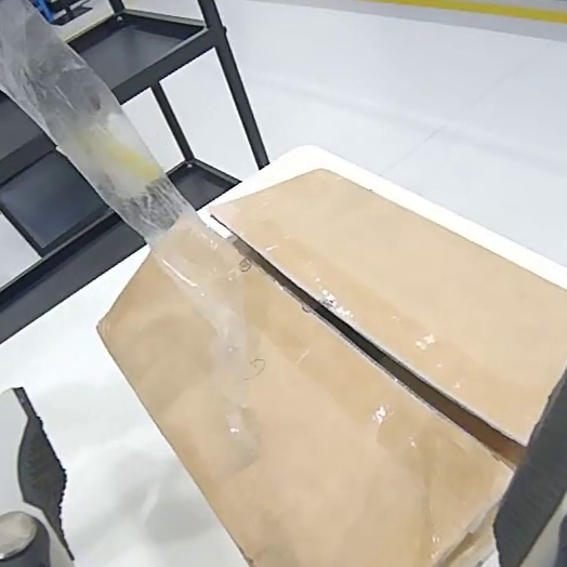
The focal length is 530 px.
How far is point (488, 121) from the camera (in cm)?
165.3
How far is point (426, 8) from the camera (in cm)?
227.6
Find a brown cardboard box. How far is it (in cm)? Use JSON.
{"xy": [404, 357], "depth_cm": 29.2}
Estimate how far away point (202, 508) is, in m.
0.463
